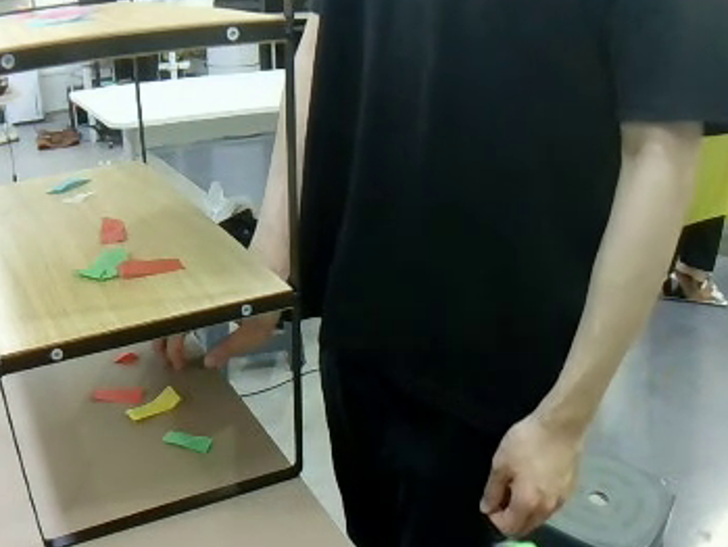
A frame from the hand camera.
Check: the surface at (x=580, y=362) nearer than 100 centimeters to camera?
yes
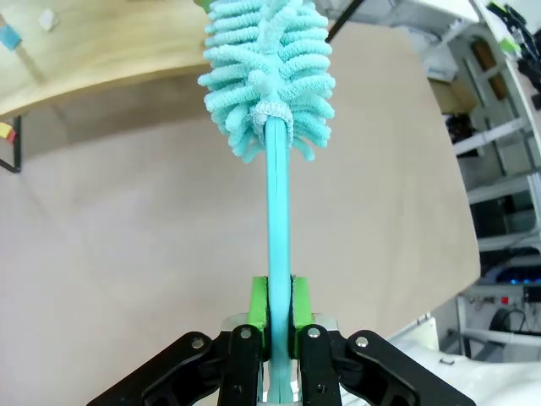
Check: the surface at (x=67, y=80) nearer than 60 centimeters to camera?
yes
